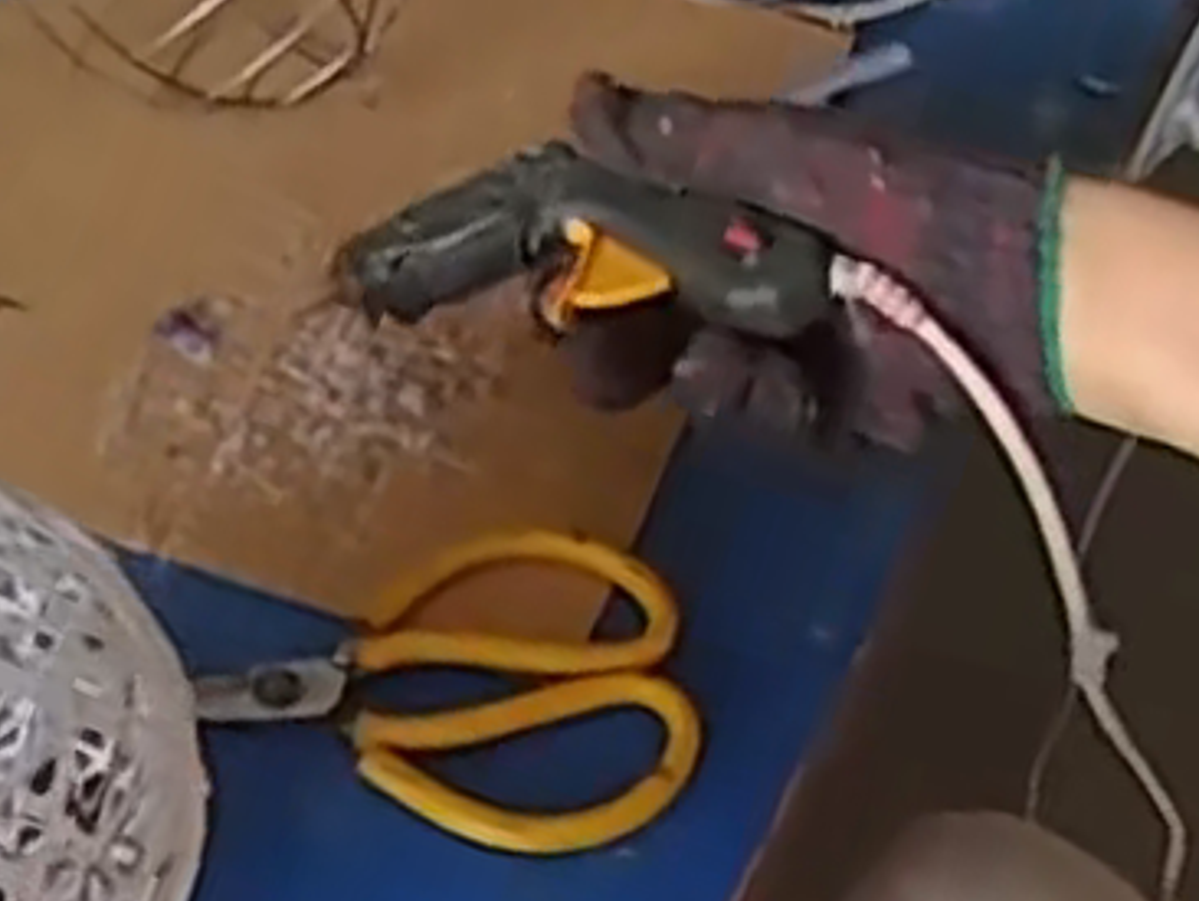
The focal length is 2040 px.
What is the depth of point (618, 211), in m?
0.569
